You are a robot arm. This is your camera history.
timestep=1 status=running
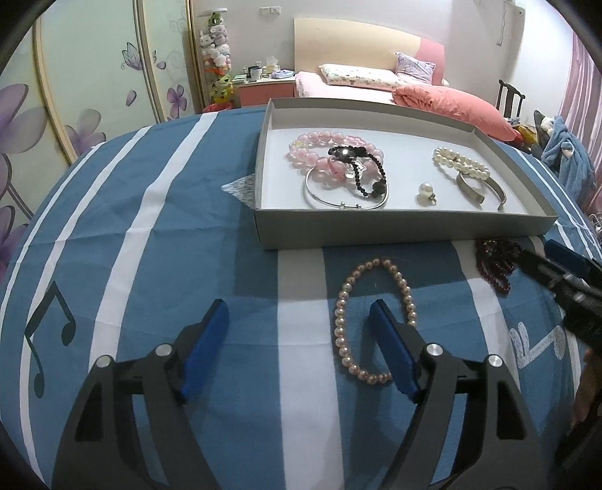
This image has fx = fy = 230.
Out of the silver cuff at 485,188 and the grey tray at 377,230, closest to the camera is the grey tray.
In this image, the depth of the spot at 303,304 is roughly 124mm.
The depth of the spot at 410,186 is 189mm.
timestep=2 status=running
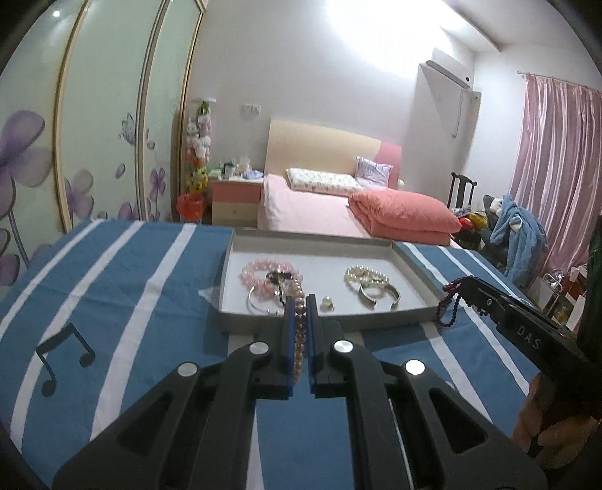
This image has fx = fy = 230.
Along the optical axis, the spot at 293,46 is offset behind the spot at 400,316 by 1369mm.
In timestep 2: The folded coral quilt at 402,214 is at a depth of 1274mm.
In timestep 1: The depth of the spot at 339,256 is 142mm.
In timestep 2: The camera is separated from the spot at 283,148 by 2096mm.
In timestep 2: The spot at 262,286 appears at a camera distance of 306mm.
